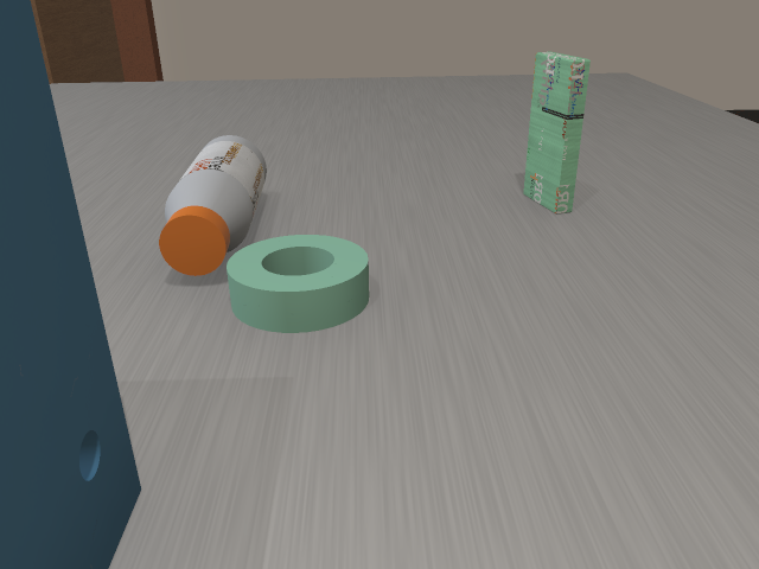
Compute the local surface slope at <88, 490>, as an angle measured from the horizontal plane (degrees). 90
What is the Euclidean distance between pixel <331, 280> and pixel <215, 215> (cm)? 7.2
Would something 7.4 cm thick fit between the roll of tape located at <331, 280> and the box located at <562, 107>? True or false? True
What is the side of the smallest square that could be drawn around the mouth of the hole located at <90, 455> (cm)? 1.2
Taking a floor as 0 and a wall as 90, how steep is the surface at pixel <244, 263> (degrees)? 0
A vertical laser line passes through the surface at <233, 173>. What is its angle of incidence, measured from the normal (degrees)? 35
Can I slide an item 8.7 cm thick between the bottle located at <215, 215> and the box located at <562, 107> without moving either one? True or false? True
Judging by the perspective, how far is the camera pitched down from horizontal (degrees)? 26
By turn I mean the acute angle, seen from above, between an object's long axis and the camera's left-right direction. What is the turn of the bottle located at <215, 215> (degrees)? 87
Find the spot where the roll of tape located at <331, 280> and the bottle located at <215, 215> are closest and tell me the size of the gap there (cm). 0.6
